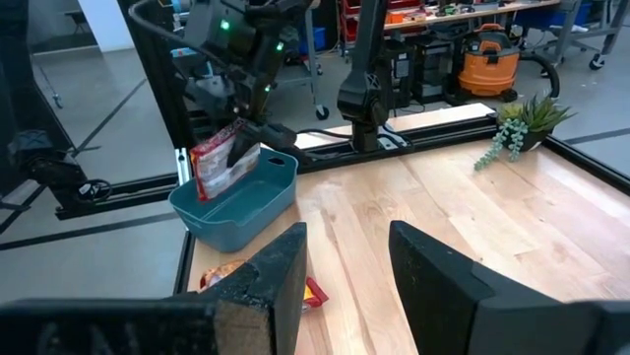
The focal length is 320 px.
> Would a leftward sideways sweep of the gripper, in the camera's view, be the direction that could clip the packet at column 215, row 177?
a: no b: yes
b
> Suppose a grasp at the current spot misses the packet at column 215, row 177. Seen from the camera, which side of the packet at column 215, row 177 did the empty grasp land on, right or left?
a: right b: left
a
